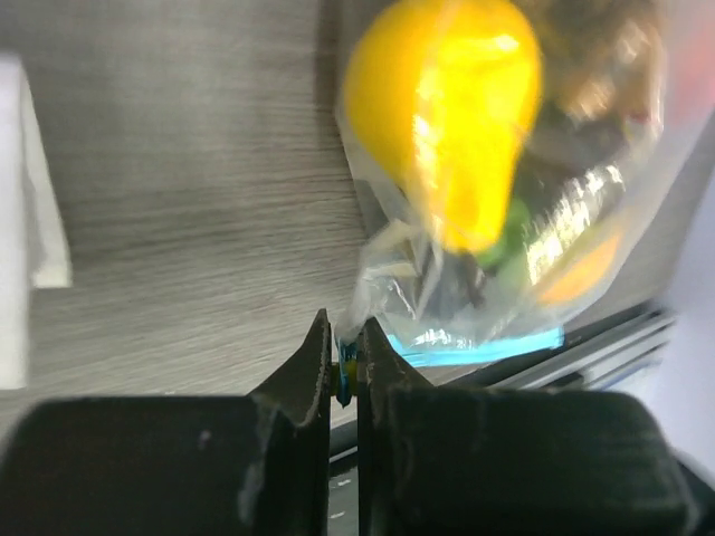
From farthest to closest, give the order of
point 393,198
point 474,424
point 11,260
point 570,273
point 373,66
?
point 570,273 → point 393,198 → point 373,66 → point 11,260 → point 474,424

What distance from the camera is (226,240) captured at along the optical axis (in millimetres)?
177

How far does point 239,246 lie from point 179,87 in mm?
63

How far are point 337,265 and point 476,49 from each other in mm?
114

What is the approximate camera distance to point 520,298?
20.8 centimetres

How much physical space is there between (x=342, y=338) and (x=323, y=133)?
0.096 metres

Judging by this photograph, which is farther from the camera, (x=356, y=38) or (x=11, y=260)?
(x=356, y=38)

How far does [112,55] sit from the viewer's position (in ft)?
0.439

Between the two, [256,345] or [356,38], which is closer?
[356,38]

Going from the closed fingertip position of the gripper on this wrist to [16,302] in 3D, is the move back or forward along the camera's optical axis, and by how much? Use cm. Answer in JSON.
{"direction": "back", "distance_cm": 5.7}

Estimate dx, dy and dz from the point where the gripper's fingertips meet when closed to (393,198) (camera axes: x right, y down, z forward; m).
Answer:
(0.017, -0.046, 0.020)

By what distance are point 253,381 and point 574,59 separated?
200mm

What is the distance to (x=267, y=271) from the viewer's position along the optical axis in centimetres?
19.4

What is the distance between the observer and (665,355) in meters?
0.574

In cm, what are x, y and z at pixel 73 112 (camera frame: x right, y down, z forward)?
(-8.8, -4.9, 13.4)

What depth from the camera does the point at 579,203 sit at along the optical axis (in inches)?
7.61

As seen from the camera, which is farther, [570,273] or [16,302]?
[570,273]

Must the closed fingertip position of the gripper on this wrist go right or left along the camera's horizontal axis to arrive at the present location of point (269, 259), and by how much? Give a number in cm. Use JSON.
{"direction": "left", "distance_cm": 3.5}

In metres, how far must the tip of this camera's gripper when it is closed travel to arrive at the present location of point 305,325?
0.072

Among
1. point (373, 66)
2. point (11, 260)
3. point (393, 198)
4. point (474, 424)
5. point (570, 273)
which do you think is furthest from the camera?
point (570, 273)

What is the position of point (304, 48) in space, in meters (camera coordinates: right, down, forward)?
(-0.021, -0.085, 0.167)

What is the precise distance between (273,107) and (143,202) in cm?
6.0

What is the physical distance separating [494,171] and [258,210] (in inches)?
3.67

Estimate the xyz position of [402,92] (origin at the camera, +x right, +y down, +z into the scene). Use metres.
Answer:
(0.013, -0.055, 0.134)

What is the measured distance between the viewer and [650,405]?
0.598 meters

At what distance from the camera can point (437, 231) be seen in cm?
15.6

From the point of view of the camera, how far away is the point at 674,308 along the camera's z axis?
1.818 feet
